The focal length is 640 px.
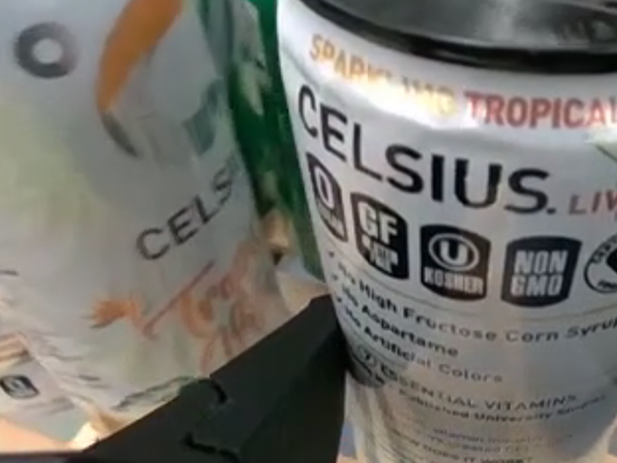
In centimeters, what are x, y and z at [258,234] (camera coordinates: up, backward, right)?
(-0.1, -15.2, -1.1)

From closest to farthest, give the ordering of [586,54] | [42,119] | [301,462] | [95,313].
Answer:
[586,54] < [301,462] < [42,119] < [95,313]

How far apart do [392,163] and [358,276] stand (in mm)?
20

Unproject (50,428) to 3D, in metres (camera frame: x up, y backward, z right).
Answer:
(-0.060, -0.214, -0.076)

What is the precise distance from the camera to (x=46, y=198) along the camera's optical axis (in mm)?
109

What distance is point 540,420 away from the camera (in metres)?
0.09

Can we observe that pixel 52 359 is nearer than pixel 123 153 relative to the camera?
No

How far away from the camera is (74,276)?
0.398 feet

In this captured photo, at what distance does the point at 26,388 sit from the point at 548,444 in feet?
0.53

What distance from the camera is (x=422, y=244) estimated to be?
0.234 feet

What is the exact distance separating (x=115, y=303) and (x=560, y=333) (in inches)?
3.33

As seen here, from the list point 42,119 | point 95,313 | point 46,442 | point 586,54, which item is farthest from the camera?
point 46,442

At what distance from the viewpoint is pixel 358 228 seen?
0.250 feet

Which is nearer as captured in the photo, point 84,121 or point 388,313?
point 388,313

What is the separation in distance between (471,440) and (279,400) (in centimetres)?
3.5

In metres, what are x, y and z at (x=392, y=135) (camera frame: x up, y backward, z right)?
(0.010, -0.064, 0.009)

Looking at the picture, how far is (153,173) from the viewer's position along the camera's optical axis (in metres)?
0.12

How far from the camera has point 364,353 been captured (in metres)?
0.09

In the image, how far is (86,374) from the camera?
0.14 m

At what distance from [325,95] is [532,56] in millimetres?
22

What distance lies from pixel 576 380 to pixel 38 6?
0.09 meters

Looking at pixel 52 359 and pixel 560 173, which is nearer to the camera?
pixel 560 173

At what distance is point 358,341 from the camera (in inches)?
3.56
